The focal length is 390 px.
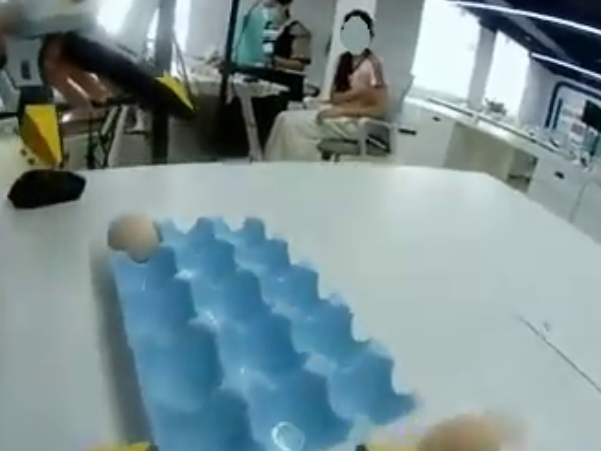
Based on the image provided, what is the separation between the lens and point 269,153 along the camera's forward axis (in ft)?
7.443

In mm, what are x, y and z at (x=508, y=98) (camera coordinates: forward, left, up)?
(6046, -3782, 2356)

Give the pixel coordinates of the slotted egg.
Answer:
(135, 234)

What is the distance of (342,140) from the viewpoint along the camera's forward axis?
218.3cm

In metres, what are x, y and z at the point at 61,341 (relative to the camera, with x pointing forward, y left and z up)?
(0.213, 0.158, -0.074)

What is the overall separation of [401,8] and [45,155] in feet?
15.392

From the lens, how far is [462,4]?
5053mm

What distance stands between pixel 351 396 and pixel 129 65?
0.988ft

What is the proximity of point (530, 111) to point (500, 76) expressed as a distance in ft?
3.412

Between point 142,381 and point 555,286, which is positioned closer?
point 142,381

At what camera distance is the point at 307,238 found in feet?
1.382

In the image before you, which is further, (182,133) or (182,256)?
(182,133)

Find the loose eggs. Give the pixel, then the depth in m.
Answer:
[467,448], 0.147 m

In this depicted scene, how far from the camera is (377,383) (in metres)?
0.214

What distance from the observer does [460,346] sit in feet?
0.966

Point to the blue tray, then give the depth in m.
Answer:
(243, 346), 0.217 m

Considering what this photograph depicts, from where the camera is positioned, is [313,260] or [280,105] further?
[280,105]

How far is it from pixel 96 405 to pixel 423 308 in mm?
280

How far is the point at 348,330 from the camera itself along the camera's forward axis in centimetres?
24.9

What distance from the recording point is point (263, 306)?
0.804ft
